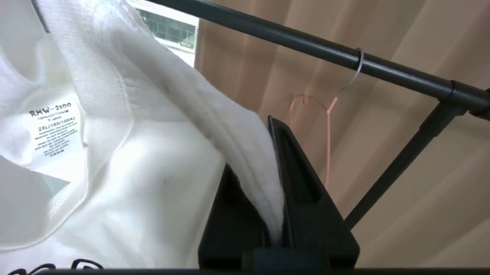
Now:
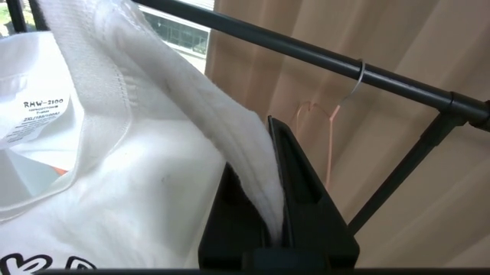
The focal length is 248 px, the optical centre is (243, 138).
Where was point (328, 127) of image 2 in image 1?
[323, 120]
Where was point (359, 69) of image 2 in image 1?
[357, 58]
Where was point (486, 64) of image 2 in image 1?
[482, 51]
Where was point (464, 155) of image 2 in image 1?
[459, 143]
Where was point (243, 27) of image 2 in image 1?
[234, 16]
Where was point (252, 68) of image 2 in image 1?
[243, 61]
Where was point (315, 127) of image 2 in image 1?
[310, 120]
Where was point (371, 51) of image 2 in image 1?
[366, 40]
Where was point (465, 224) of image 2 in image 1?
[459, 211]
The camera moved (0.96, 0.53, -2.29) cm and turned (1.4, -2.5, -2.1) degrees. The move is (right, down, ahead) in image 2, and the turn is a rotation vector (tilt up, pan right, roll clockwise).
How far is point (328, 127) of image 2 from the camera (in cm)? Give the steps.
Same point in image 1: (323, 120)
Lens distortion: small
Without the rotation = (323, 120) rotated by (-1.4, 2.5, 2.1) degrees = (336, 129)
Parallax in x = 336 - 328 = 8 px, too small to triangulate
Estimated depth: about 63.1 cm
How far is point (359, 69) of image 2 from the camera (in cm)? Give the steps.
Same point in image 1: (357, 58)
Lens distortion: small
Without the rotation = (357, 58) rotated by (-1.4, 2.5, 2.1) degrees = (372, 67)
Parallax in x = 372 - 359 = 13 px
Pixels from centre = 372 - 243 = 129 px
Depth = (focal length * move right - pixels from centre * move ahead) / parallax = (248 * 0.96 - 129 * (-2.29)) / 13 = (238.08 - (-295.41)) / 13 = 533.49 / 13 = 41.0 cm
